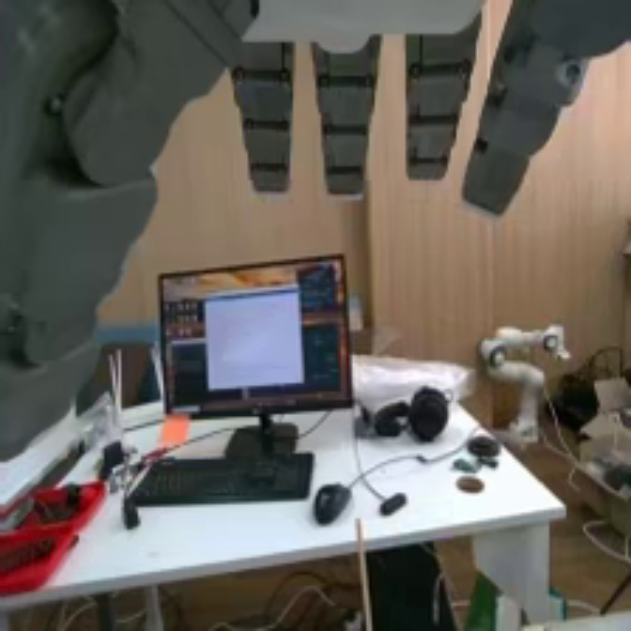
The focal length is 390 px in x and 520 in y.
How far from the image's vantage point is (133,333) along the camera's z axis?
2568 mm

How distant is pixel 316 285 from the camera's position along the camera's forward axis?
105.9 cm

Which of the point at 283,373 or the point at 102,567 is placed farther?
the point at 283,373

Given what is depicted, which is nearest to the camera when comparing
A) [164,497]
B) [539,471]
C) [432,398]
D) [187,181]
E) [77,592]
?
[77,592]

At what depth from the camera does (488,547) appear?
2.608ft

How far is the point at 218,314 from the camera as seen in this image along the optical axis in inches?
42.56

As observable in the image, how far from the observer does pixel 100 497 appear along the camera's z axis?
90.6 centimetres

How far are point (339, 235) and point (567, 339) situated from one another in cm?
175.2

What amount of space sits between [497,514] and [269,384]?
1.968 ft

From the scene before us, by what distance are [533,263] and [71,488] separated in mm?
2813

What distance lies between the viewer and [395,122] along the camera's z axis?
246.0 centimetres

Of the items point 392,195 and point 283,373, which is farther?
point 392,195

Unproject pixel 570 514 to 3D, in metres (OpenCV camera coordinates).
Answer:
(1.294, 0.777, 1.972)

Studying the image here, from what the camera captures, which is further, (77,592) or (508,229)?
(508,229)

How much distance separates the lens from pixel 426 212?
8.322ft

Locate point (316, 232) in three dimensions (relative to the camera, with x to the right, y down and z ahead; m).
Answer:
(-0.018, -0.426, 2.669)

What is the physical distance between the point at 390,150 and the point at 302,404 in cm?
178.3

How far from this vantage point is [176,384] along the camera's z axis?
1090 millimetres

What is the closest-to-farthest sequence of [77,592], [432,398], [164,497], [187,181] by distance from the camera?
[77,592]
[164,497]
[432,398]
[187,181]

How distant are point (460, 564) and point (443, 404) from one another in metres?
0.990

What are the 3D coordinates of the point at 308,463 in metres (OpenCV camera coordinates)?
(-0.028, 0.281, 0.963)

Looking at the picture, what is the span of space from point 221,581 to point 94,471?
93.0 cm

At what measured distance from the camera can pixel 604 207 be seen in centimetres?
269.4
